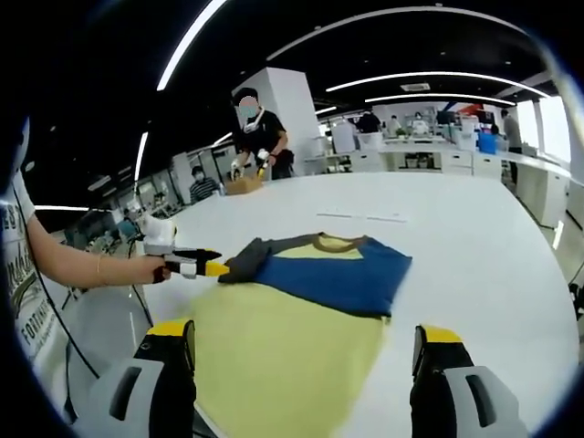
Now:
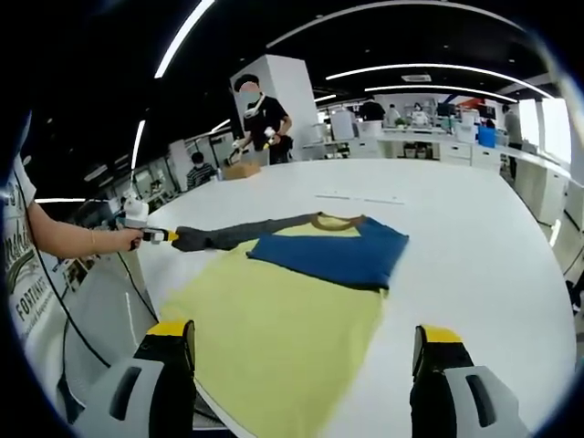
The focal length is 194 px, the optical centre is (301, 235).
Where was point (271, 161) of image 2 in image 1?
[273, 176]
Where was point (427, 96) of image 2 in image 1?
[427, 104]
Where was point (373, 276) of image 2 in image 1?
[375, 302]
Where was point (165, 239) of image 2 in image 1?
moved
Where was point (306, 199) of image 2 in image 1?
[307, 218]
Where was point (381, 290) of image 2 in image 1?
[383, 318]
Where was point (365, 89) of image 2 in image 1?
[365, 100]
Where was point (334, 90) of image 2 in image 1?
[334, 102]
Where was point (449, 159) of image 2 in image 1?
[450, 168]
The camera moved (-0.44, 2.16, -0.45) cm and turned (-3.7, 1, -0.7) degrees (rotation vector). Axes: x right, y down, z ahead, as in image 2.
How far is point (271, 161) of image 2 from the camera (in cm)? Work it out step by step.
Match in image 1: (273, 176)
Lens distortion: small
Without the rotation = (273, 176) rotated by (3.7, -1, 0.7) degrees = (270, 161)
Disparity in x = 270 − 271 = -1 px, too small to triangulate
Depth by eye ≈ 154.8 cm
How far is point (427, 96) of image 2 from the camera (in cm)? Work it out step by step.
Match in image 1: (427, 104)
Lens distortion: too large to triangulate
Depth by eye ≈ 377.6 cm
